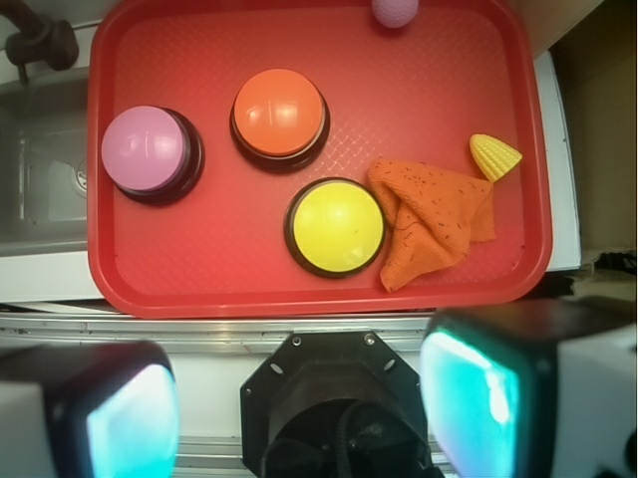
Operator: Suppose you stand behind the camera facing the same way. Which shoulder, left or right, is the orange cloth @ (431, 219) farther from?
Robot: left
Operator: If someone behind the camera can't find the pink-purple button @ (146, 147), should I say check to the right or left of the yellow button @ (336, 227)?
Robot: left
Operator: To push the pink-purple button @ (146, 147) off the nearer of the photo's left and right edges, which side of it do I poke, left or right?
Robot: right
